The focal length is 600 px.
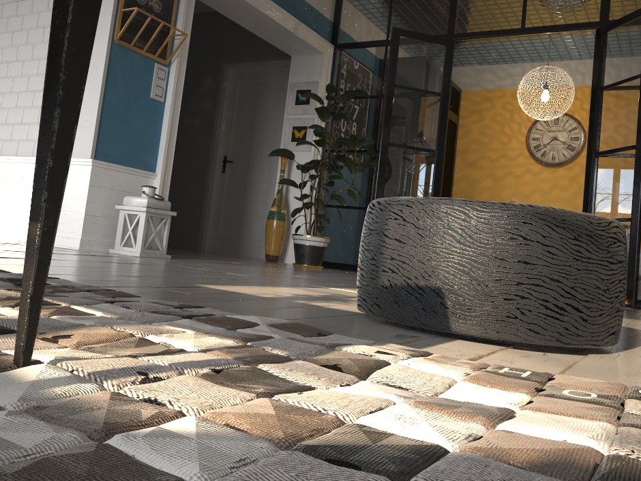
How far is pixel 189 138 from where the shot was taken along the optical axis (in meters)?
7.44

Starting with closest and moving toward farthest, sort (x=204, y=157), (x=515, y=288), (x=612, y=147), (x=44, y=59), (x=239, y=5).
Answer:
(x=515, y=288) < (x=44, y=59) < (x=612, y=147) < (x=239, y=5) < (x=204, y=157)

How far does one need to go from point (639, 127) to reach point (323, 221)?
3051 millimetres

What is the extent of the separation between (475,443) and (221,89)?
716 centimetres

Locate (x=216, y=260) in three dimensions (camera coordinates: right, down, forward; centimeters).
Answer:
(-84, 16, 490)

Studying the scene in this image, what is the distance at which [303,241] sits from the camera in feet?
17.8

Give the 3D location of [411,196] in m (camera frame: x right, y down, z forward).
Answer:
(0.85, -0.41, 5.57)

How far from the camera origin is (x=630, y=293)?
14.5 feet

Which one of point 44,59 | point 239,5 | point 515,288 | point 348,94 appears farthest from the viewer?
point 348,94

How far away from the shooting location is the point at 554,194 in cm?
765

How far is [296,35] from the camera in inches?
227

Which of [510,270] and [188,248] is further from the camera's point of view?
[188,248]

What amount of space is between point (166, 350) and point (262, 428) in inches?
13.3

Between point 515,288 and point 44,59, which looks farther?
point 44,59

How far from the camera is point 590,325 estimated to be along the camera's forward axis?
143 cm

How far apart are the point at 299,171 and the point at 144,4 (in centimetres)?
253

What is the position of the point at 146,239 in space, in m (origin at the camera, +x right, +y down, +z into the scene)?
(-1.15, -0.01, 4.02)

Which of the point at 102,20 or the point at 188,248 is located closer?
the point at 102,20

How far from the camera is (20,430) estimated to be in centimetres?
45

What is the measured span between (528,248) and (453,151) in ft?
23.2

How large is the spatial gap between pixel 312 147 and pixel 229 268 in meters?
2.75

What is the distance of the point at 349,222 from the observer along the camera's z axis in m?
6.12

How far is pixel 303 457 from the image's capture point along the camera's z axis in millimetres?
473
